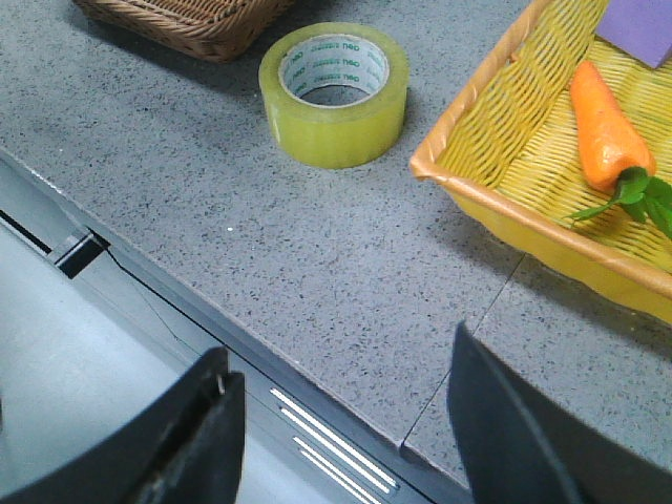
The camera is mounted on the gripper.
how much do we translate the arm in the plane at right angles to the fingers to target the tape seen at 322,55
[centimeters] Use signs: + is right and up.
-1.4, +6.4
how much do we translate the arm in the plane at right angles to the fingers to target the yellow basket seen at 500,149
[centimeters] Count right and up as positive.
+10.9, +0.5
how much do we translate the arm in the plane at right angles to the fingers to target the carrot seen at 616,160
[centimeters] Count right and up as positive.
+17.1, +0.4
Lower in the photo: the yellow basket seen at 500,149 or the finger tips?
the finger tips
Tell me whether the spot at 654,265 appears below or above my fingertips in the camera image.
above
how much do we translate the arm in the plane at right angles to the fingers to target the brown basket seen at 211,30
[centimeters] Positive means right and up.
-9.5, +8.0
